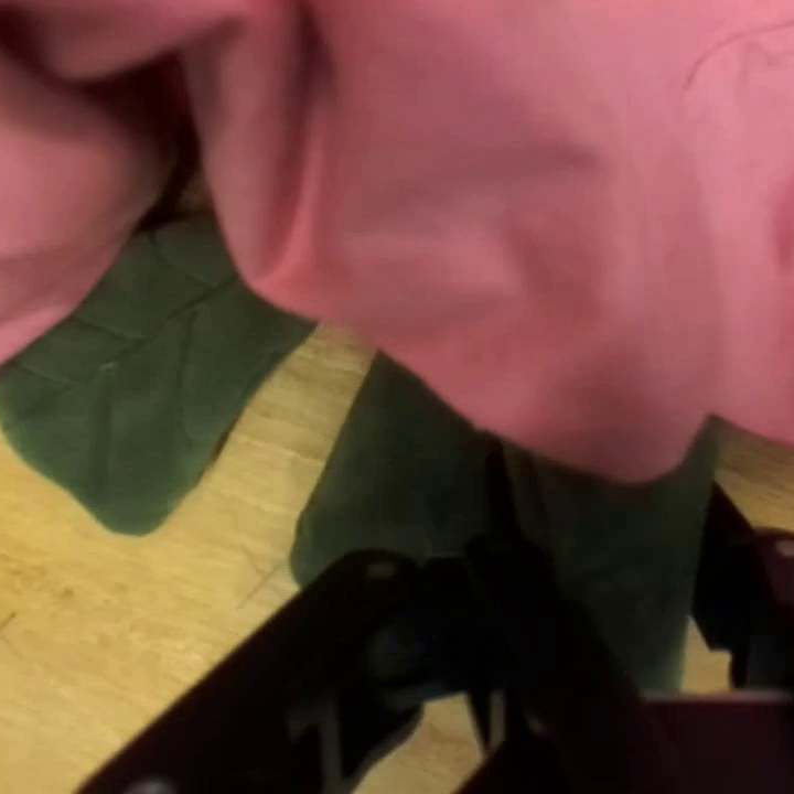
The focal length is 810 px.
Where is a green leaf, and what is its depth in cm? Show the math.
Location: (124, 393)
Edges: (82, 303), (221, 445)
Size in pixels = sqrt((221 - 82)^2 + (445 - 303)^2) = 199 px
Physical size ≈ 3.7 cm
Depth = focal length * physical size / size in pixels = 810 * 3.7 / 199 = 15.1 cm
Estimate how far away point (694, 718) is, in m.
0.092
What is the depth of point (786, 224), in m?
0.144
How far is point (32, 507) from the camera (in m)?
0.182
